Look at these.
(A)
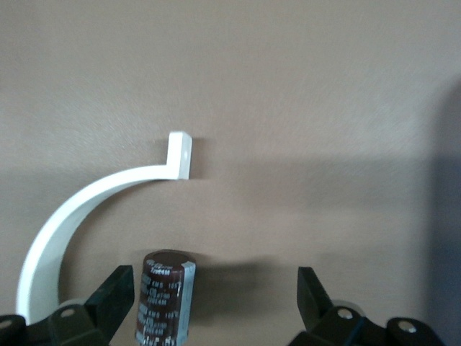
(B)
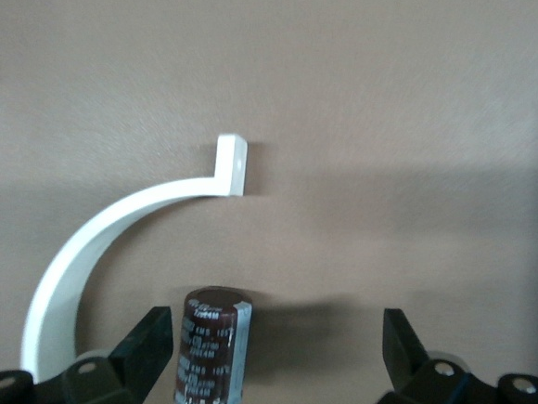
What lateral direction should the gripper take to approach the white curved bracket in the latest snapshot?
left
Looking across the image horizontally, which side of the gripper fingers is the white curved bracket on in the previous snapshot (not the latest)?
left
